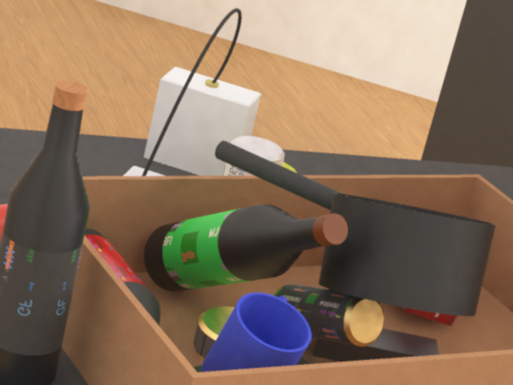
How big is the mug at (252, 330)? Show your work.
Actual size ≈ 8.7 cm
Endpoints: (219, 333), (309, 326)
Apparent size = √((309 - 219)² + (333 - 326)²) = 90 px
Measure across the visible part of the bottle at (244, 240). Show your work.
Actual size ≈ 7.4 cm
Endpoints: (240, 209), (251, 280)
Apparent size = √((251 - 240)² + (280 - 209)²) = 72 px
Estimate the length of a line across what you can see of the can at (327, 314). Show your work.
Actual size ≈ 5.1 cm
Endpoints: (323, 338), (332, 290)
Apparent size = √((332 - 323)² + (338 - 290)²) = 49 px
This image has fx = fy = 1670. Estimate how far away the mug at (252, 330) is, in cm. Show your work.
Distance from the camera = focal length × actual size / apparent size = 1670 × 8.7 / 90 = 161.4 cm
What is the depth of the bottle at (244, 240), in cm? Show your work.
Distance from the camera = focal length × actual size / apparent size = 1670 × 7.4 / 72 = 171.6 cm
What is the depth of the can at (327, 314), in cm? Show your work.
Distance from the camera = focal length × actual size / apparent size = 1670 × 5.1 / 49 = 173.8 cm
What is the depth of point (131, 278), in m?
1.707
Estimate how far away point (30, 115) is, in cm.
400.3
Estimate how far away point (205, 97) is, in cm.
213.2
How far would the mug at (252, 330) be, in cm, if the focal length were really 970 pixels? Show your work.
Distance from the camera = focal length × actual size / apparent size = 970 × 8.7 / 90 = 93.8 cm
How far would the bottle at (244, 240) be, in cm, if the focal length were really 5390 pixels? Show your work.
Distance from the camera = focal length × actual size / apparent size = 5390 × 7.4 / 72 = 554.0 cm
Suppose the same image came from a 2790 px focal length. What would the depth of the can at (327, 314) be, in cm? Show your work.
Distance from the camera = focal length × actual size / apparent size = 2790 × 5.1 / 49 = 290.4 cm
